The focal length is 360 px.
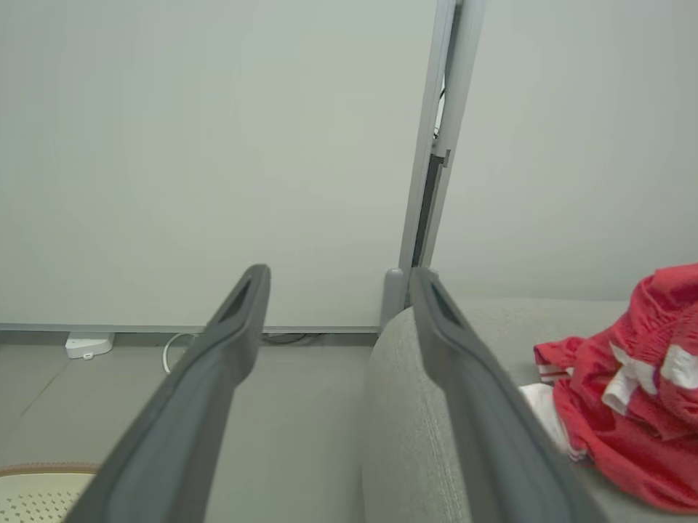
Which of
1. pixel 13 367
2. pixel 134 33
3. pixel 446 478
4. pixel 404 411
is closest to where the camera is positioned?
pixel 446 478

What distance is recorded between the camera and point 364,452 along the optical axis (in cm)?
46.8

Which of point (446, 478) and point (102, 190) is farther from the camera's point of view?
point (102, 190)

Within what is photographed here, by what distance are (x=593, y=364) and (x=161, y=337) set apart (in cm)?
90.9

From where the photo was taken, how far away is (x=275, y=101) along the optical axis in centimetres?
59.9

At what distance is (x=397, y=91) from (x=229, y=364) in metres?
0.628

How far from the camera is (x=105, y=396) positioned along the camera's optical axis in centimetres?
71.3

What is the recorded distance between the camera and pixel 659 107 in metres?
0.639

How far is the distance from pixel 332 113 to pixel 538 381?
0.511 metres

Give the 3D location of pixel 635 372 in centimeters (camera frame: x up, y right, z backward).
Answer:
(-7.8, 20.2, -24.5)

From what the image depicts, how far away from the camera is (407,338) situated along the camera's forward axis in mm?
444

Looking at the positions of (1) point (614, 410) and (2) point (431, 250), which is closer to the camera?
(1) point (614, 410)

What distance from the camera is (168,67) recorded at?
0.559 metres

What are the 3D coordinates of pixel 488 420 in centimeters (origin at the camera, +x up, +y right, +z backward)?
(-2.8, 2.5, -6.3)

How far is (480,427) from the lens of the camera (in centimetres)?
6.3

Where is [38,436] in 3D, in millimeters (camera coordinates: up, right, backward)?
(-325, -575, -623)

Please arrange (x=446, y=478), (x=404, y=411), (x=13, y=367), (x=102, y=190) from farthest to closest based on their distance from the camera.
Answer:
(x=13, y=367) → (x=102, y=190) → (x=404, y=411) → (x=446, y=478)

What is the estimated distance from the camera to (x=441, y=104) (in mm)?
631

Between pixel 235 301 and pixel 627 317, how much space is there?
300mm

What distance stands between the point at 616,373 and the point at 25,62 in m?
0.877

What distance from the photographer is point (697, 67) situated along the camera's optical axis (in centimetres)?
60.5

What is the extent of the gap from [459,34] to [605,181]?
418 mm

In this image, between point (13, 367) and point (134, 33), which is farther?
point (13, 367)
